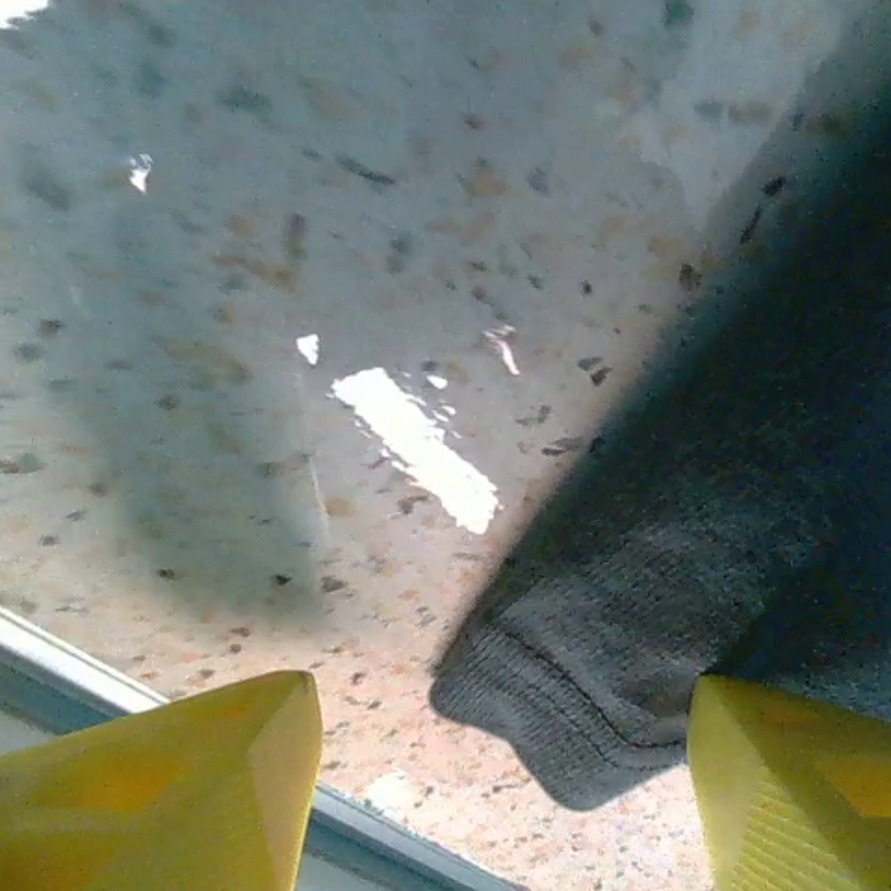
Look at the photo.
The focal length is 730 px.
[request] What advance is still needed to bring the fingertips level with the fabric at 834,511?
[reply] About 9 millimetres
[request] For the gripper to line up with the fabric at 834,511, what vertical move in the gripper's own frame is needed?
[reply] Up: 25 millimetres
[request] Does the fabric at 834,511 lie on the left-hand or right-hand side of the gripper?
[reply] Right
